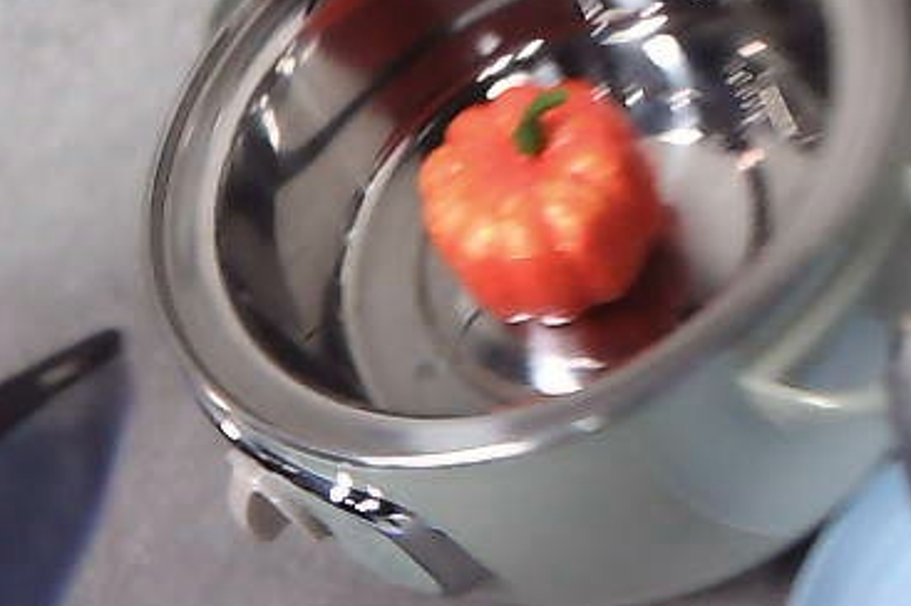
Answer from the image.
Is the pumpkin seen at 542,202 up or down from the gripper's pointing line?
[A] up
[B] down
B
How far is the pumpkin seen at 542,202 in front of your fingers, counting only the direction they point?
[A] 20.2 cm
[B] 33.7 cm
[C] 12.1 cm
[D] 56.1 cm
A
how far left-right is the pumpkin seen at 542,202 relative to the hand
1.0 cm to the right
